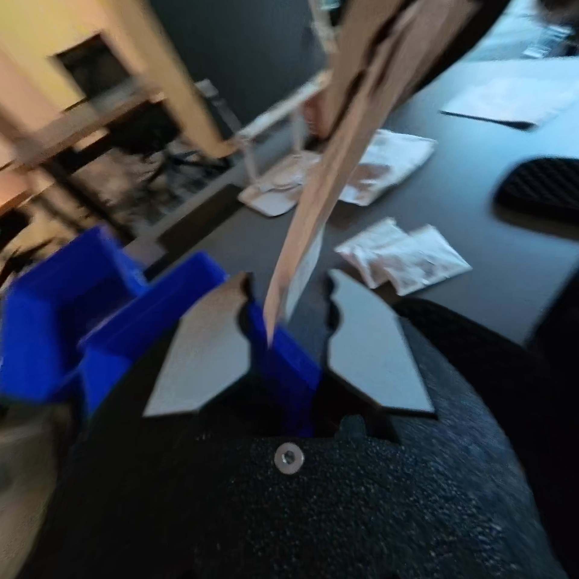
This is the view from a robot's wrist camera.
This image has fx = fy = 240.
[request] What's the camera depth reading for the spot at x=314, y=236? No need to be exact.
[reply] Roughly 13 centimeters
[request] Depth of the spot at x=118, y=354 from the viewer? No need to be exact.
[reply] Roughly 37 centimeters
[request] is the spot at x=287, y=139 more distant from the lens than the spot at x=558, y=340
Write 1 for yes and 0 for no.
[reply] 1
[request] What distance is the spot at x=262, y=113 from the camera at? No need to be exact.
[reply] Roughly 43 centimeters
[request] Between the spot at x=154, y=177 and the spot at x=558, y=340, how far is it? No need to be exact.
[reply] Roughly 269 centimeters
